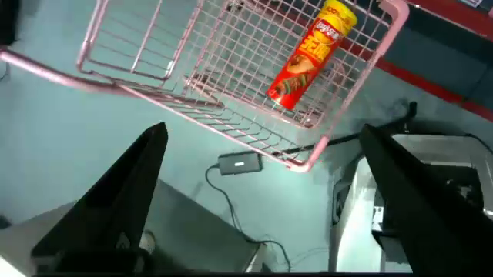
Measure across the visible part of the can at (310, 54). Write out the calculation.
Real span: about 6.1 cm
Opposite edges: (298, 45), (324, 64)
Span in pixels = sqrt((324 - 298)^2 + (64 - 45)^2) = 32 px
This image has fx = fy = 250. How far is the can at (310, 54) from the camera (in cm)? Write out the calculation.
Depth = focal length * real span / span in pixels = 250 * 6.1 / 32 = 47.7 cm
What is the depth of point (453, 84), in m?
0.894
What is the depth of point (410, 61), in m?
0.910
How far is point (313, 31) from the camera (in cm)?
45.2
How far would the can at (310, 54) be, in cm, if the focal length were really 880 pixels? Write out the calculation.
Depth = focal length * real span / span in pixels = 880 * 6.1 / 32 = 167.8 cm
